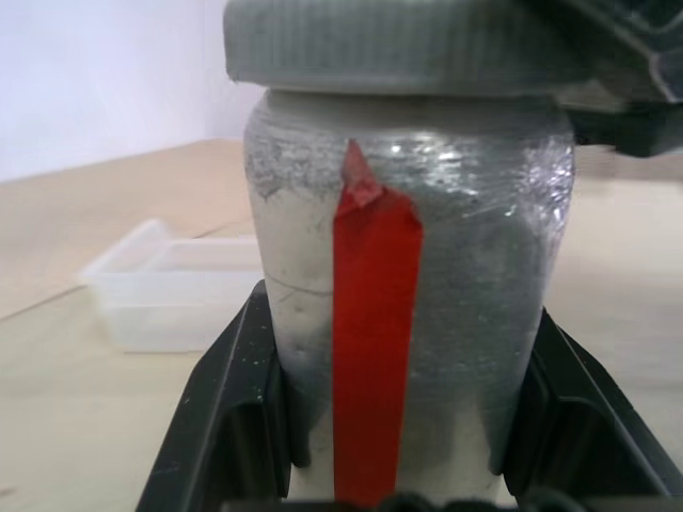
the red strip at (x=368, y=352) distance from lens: 2.2 in.
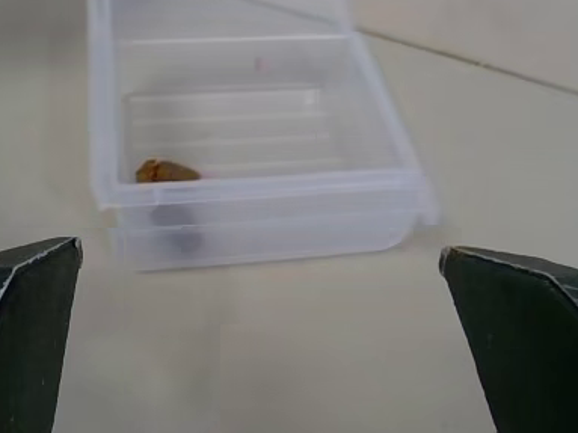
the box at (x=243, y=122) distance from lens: 9.4 in.
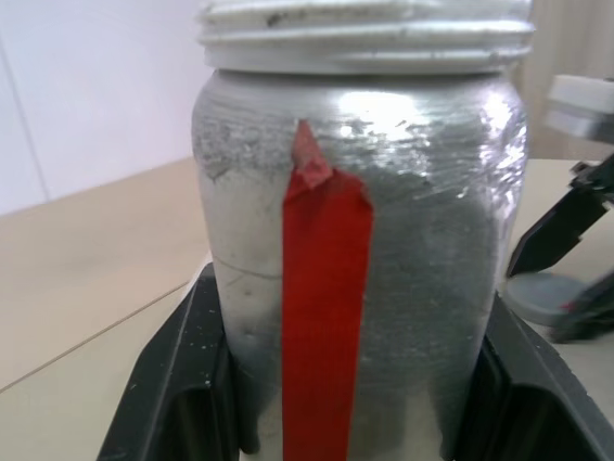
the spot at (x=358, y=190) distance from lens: 2.1 in.
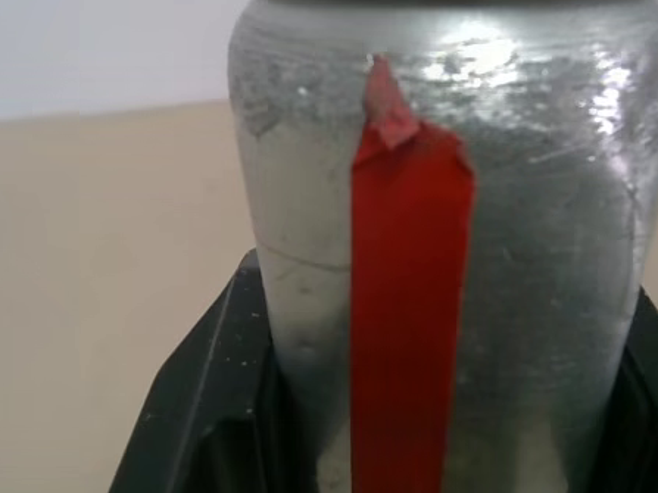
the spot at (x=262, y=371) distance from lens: 2.5 in.
